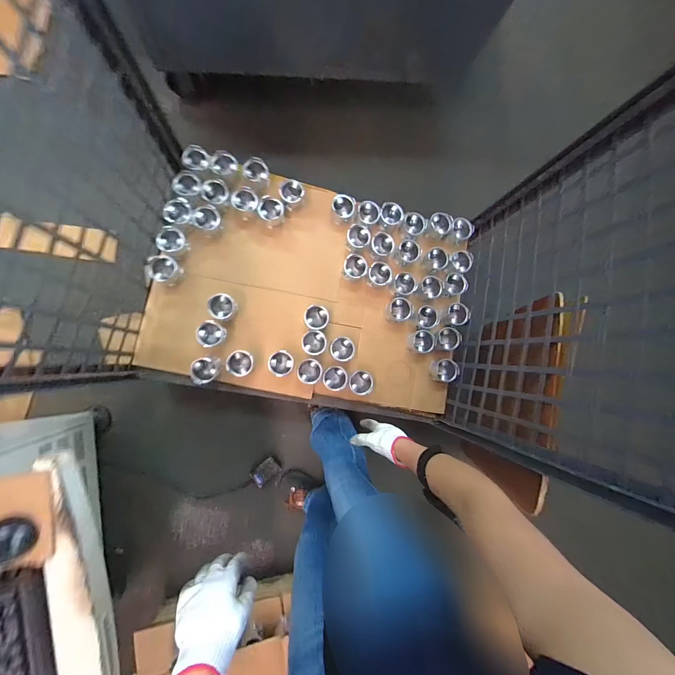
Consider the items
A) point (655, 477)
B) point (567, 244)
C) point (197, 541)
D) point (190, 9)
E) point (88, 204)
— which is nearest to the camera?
point (655, 477)

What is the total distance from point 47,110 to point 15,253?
23.8cm

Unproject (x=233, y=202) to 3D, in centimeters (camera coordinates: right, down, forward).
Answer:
(-32.6, -42.4, 101.2)

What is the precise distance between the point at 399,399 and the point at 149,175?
100.3 cm

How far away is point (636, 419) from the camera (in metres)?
0.512

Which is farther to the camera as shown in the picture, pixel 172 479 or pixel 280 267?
pixel 172 479

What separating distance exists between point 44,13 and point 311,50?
0.870 meters

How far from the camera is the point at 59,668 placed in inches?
19.31

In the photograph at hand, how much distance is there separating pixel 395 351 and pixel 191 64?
116.8 centimetres

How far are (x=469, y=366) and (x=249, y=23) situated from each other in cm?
130.0

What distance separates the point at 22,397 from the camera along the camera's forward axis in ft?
3.629

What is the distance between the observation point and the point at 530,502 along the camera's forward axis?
733mm

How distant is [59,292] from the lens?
2.057 ft

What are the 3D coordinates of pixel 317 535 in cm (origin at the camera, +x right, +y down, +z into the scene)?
(-5.2, 51.6, 83.7)

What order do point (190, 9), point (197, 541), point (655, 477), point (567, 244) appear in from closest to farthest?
point (655, 477)
point (567, 244)
point (190, 9)
point (197, 541)

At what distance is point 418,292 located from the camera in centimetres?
110.4

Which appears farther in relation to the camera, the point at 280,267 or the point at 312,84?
the point at 312,84

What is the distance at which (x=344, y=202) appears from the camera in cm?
107.3

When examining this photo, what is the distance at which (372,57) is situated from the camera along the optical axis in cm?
113.6

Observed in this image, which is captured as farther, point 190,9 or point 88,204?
point 190,9

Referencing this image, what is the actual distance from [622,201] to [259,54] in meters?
1.177

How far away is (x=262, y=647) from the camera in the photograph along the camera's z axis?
1.067 m

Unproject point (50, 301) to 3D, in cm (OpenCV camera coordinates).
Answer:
(-54.6, -6.8, 61.2)
